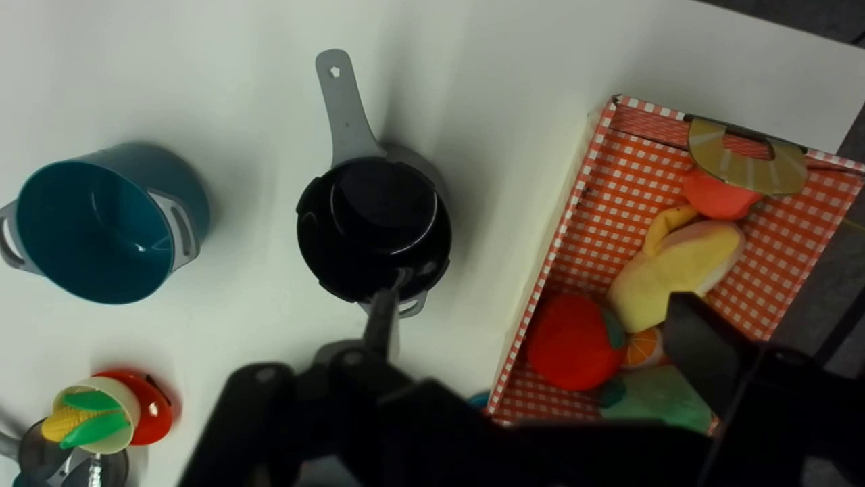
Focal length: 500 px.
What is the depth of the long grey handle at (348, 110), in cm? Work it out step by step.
True size ≈ 7.1 cm
Edges: (337, 49), (358, 157)
Size in pixels = √((358 - 337)² + (157 - 49)²) = 110 px
Depth = focal length × true size / size in pixels = 500 × 7.1 / 110 = 32.3 cm
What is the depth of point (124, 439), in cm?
49.4
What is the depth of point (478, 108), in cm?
40.4
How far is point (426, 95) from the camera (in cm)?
40.1
